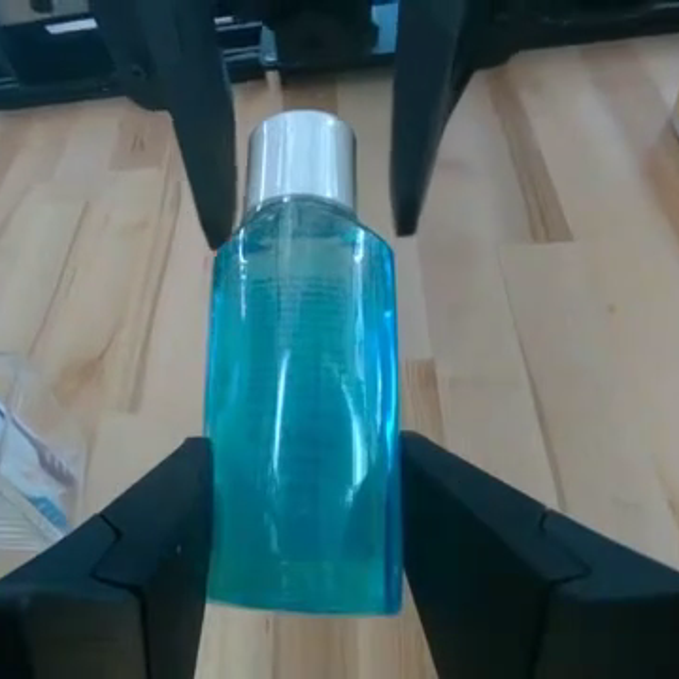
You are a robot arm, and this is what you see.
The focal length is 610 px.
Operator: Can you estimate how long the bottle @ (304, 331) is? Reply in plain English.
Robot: Based on the photo, the length of the bottle @ (304, 331) is estimated at 0.090m.
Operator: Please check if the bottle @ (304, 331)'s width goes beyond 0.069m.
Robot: no
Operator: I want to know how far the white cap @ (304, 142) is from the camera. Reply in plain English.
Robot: The depth at the white cap @ (304, 142) is 0.117m.
